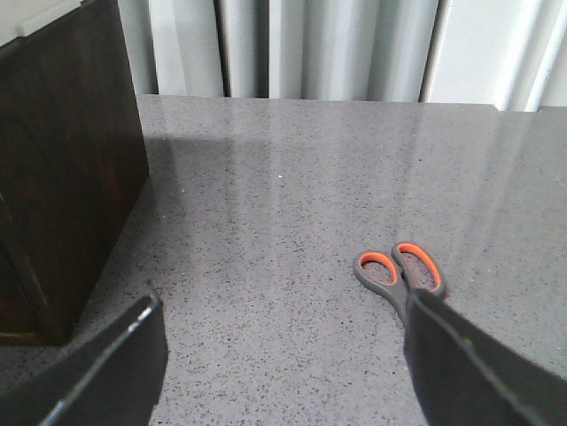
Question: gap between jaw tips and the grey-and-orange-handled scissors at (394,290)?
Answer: 279 mm

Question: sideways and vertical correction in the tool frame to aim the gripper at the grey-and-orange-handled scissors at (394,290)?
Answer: 96 mm right, 132 mm down

